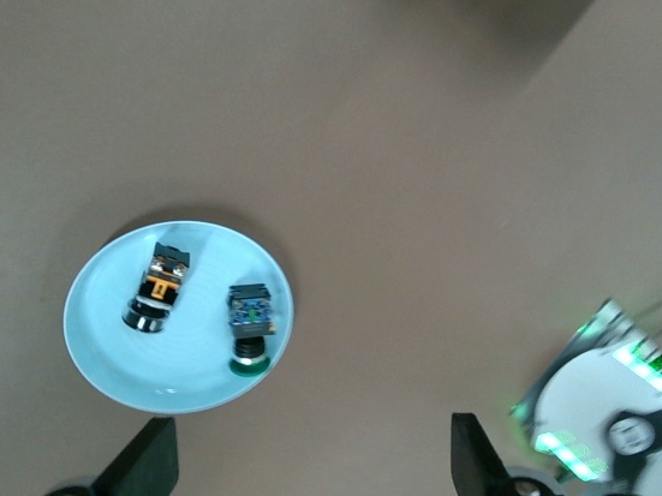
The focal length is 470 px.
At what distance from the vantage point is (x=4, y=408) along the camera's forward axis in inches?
16.01

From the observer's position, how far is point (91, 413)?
1.416 feet

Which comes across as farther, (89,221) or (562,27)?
(562,27)

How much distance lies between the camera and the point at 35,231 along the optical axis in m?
0.364

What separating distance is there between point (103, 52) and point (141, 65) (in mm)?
25

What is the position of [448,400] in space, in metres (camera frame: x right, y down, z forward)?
(0.142, 0.184, 0.557)

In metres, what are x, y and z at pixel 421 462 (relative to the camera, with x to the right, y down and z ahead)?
(0.114, 0.272, 0.582)

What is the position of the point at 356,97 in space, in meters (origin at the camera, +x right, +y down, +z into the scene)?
(0.022, -0.128, 0.396)

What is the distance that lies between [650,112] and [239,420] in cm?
54.8

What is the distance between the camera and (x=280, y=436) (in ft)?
1.650

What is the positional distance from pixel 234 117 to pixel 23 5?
0.152 meters

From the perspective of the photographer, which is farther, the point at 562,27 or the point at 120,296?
the point at 562,27

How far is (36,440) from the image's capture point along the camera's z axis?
1.397 feet

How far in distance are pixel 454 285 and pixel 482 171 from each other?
124mm

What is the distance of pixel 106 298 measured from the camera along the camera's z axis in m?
0.395

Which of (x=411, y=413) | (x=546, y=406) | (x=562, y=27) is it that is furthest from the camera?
(x=546, y=406)

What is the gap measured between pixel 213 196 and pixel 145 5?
146 mm

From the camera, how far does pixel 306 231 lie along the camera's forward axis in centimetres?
42.8

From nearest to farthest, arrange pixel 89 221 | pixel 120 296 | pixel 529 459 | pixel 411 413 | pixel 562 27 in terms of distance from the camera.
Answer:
pixel 89 221 → pixel 120 296 → pixel 562 27 → pixel 411 413 → pixel 529 459

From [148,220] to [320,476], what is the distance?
355 millimetres

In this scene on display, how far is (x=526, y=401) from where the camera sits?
600 millimetres

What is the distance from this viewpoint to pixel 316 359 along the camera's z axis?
481mm
